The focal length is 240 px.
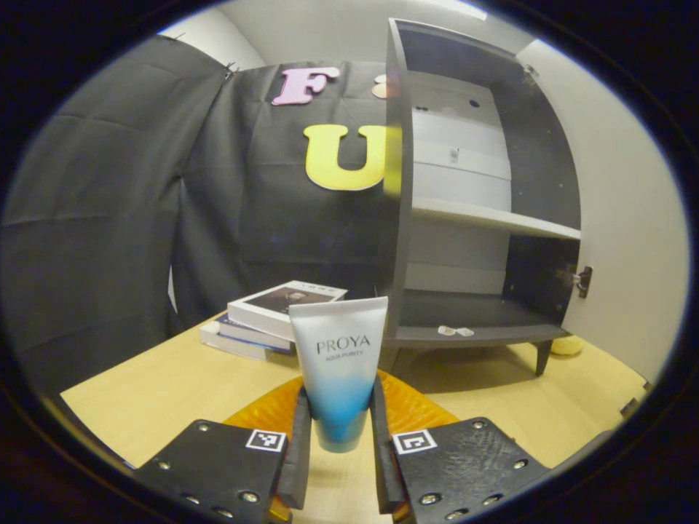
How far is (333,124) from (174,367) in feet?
3.300

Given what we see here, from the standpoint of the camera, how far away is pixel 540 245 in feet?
1.345

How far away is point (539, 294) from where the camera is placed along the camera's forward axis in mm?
399

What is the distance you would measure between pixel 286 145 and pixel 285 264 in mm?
521

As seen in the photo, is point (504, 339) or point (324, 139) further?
point (324, 139)

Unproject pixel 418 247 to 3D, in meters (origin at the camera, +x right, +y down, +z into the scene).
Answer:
(0.172, -0.040, 0.562)

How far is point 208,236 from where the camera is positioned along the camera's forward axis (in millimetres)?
760

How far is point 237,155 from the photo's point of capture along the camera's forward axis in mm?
754

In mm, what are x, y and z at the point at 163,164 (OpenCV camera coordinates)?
(-707, -431, 600)

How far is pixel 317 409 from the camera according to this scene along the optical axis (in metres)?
0.101

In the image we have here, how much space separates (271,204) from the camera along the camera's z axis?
0.760 m

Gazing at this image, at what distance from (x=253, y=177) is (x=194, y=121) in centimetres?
49.2

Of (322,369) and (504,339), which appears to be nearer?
(322,369)

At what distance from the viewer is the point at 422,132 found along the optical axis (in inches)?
21.67

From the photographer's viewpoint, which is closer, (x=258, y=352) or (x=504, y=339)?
(x=504, y=339)

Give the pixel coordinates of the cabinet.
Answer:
(459, 218)

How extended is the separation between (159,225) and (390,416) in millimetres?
935

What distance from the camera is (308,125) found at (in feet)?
2.527
